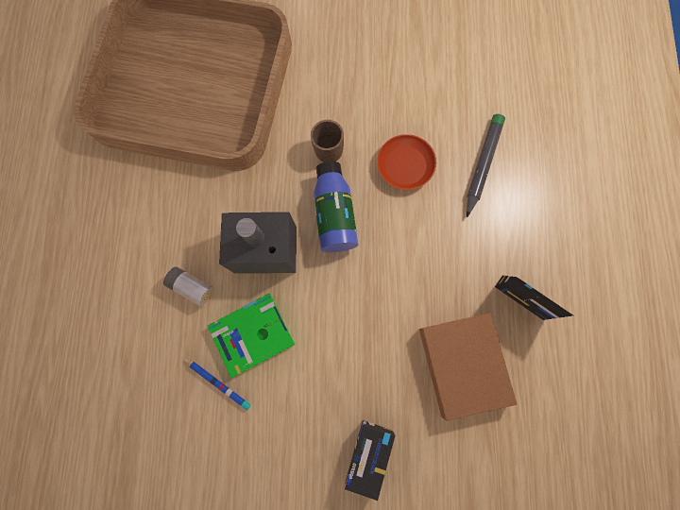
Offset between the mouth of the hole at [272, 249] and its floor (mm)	15
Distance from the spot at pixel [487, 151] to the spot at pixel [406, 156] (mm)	97
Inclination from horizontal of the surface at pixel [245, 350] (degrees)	0
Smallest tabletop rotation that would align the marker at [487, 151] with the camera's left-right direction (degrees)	70
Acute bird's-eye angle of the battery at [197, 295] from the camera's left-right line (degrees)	29
